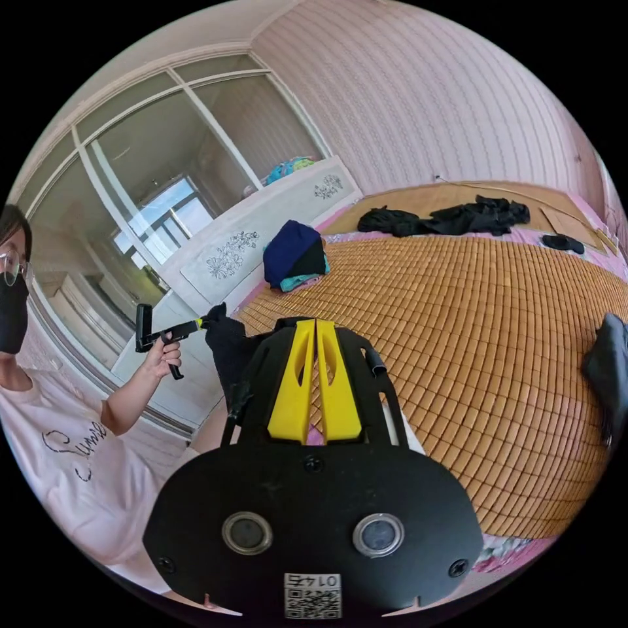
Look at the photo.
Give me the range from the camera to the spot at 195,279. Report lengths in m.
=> around 1.066 m
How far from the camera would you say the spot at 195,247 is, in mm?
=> around 1024 mm
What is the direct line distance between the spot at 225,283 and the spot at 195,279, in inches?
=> around 8.3 in
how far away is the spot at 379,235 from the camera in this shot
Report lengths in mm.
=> around 948 mm
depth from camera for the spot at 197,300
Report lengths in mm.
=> around 1101 mm
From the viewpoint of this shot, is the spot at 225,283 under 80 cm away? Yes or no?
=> no
